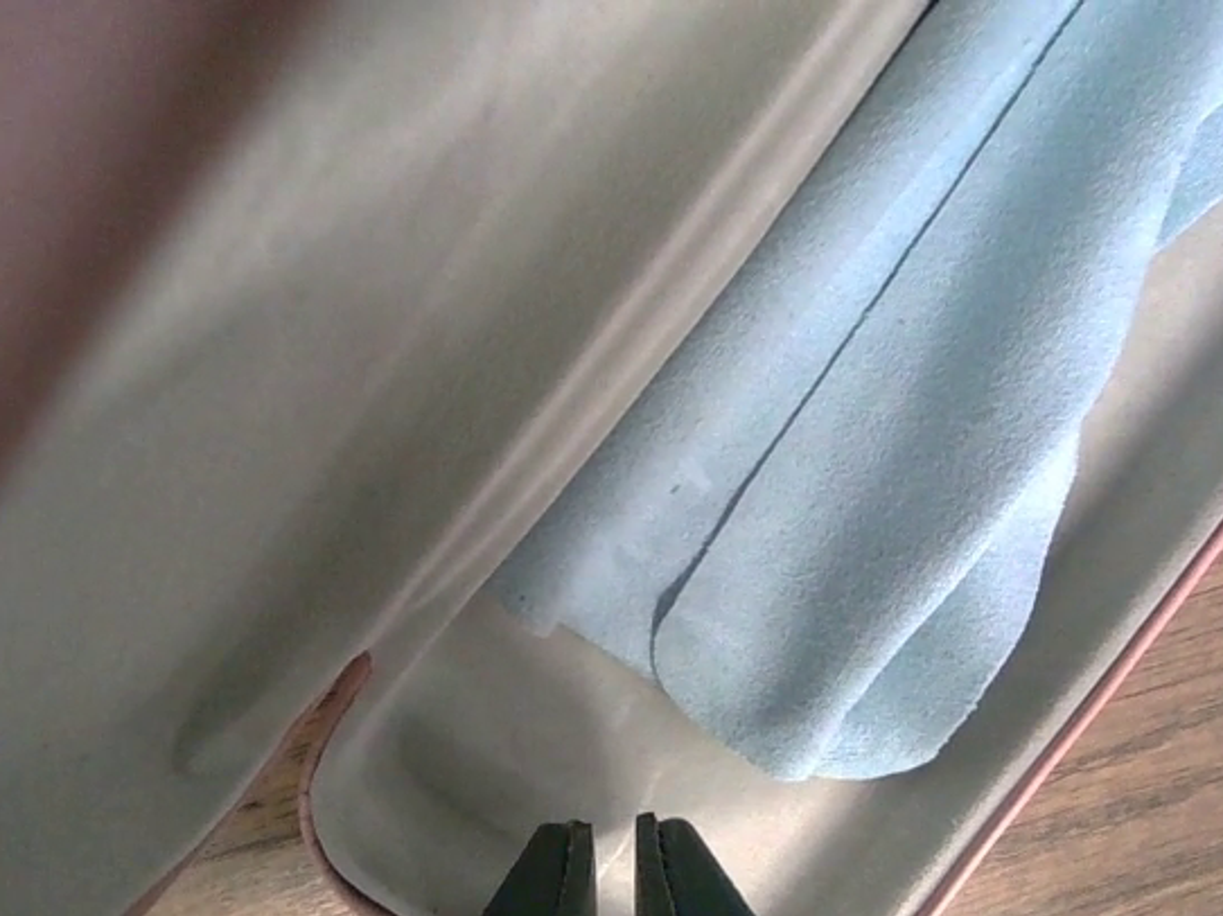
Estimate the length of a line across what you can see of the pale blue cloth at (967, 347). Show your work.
Actual size: about 3.8 cm
Edge pixels: (788, 209), (1078, 432)
Size in pixels = sqrt((1078 - 788)^2 + (432 - 209)^2) = 366 px
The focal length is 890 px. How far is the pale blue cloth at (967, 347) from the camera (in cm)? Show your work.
Depth = focal length * actual size / size in pixels = 890 * 3.8 / 366 = 9.2 cm
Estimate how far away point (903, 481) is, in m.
0.092
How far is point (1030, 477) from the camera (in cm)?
9.1
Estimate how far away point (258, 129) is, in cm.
7.2
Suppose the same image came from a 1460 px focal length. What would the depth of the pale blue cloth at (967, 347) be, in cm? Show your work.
Depth = focal length * actual size / size in pixels = 1460 * 3.8 / 366 = 15.2 cm
